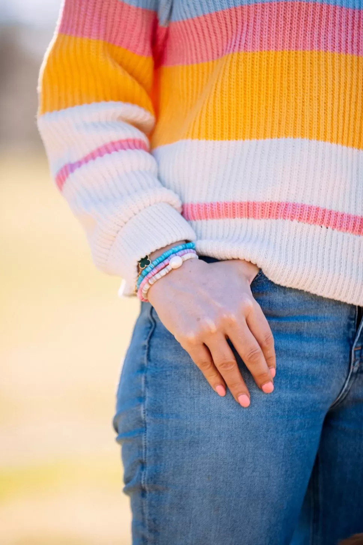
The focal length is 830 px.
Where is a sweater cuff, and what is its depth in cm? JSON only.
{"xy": [145, 241], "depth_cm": 81.7}
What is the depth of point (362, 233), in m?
0.83
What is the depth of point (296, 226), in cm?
82.0
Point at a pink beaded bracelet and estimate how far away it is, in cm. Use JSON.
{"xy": [164, 272], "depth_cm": 80.6}
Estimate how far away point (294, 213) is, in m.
0.82
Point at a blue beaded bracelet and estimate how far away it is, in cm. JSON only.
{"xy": [162, 258], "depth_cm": 81.1}
